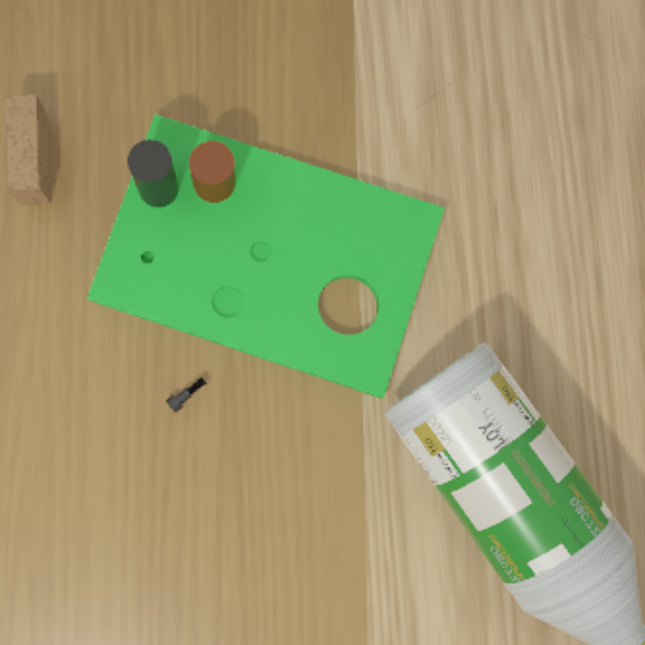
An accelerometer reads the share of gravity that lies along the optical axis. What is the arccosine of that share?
11 deg
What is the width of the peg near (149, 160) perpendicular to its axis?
2.3 cm
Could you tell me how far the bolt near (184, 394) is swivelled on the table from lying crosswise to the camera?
40 deg
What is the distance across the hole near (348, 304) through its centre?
3.5 cm
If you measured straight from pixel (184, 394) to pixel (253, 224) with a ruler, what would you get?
10.5 cm
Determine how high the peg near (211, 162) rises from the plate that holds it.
3.2 cm
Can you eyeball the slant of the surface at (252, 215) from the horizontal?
0 deg
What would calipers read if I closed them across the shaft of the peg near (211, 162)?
2.5 cm
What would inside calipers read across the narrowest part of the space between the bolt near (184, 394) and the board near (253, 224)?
2.1 cm
